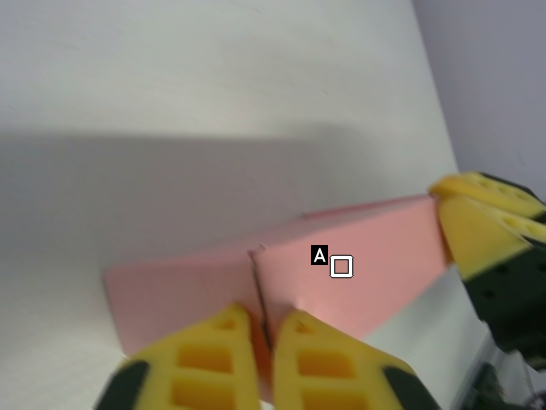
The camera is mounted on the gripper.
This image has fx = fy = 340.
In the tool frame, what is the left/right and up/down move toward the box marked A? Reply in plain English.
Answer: That's 22 millimetres right and 3 millimetres up.
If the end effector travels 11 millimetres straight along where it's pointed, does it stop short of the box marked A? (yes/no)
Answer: yes
